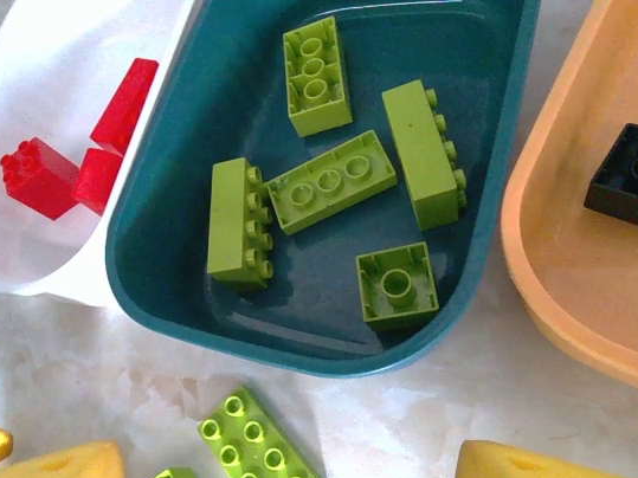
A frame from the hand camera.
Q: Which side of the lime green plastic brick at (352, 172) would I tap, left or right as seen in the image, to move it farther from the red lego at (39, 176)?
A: left
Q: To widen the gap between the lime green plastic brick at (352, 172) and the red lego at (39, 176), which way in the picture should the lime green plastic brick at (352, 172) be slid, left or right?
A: right
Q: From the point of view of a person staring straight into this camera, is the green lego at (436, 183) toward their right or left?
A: left
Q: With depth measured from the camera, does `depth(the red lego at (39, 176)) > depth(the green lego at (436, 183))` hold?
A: yes
